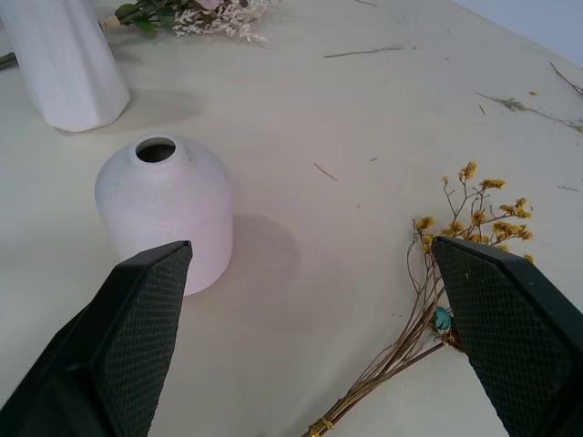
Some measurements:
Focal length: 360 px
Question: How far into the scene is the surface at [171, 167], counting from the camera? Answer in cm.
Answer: Around 16.7 centimetres

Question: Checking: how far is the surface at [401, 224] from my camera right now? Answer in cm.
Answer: Around 27.9 centimetres

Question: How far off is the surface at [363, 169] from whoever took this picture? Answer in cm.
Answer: Around 31.4 centimetres

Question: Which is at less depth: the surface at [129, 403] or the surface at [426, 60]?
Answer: The surface at [129, 403]

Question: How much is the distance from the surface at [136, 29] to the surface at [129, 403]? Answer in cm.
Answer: Around 45.6 centimetres

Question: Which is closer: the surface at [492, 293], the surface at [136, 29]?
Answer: The surface at [492, 293]

